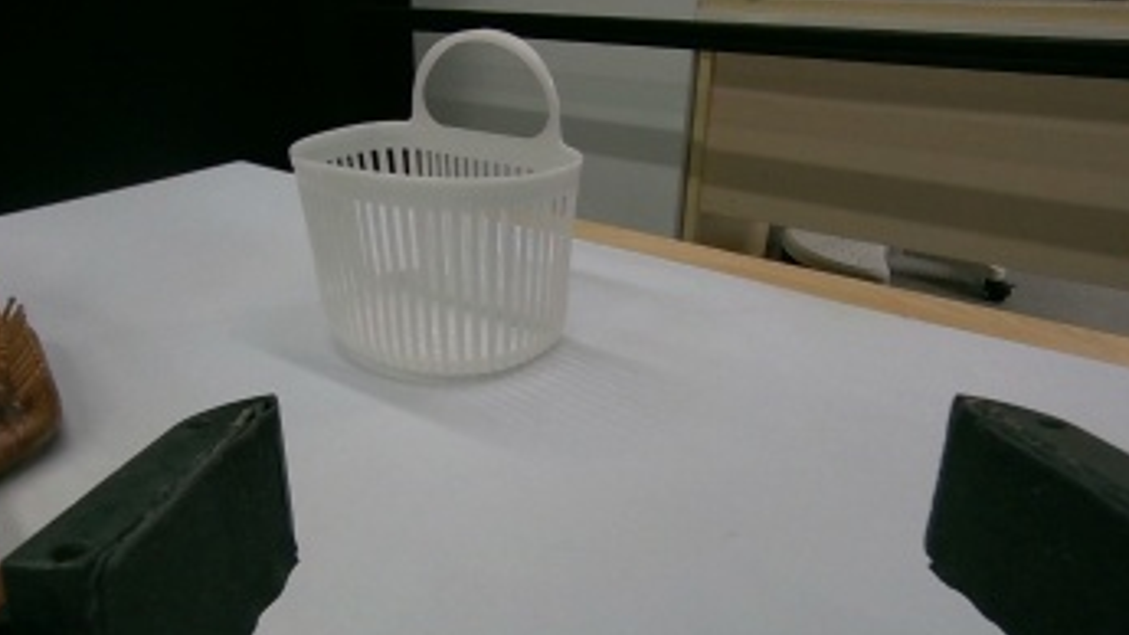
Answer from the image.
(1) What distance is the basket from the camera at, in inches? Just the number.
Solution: 11.3
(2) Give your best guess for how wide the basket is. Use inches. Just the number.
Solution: 4.9
